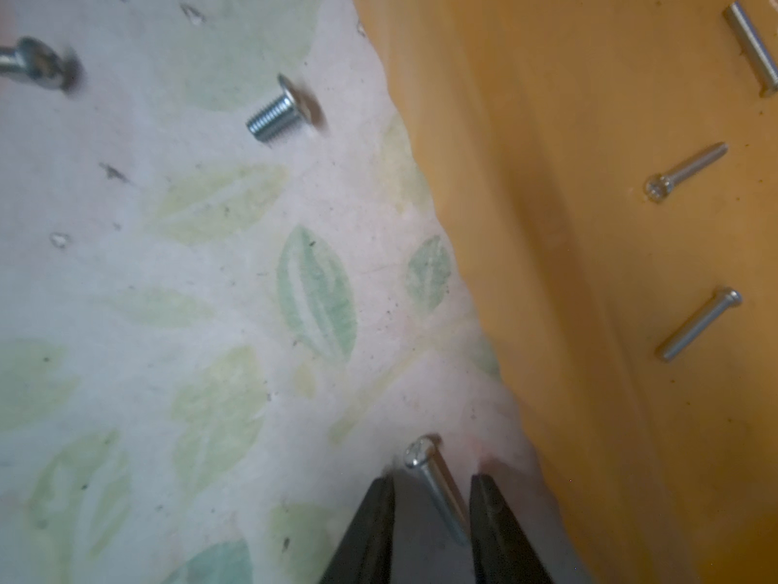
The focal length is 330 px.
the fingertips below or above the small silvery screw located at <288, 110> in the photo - below
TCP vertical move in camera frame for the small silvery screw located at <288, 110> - up
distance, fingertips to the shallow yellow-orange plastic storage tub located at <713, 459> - 10.7 cm
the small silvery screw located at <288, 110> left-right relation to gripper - left
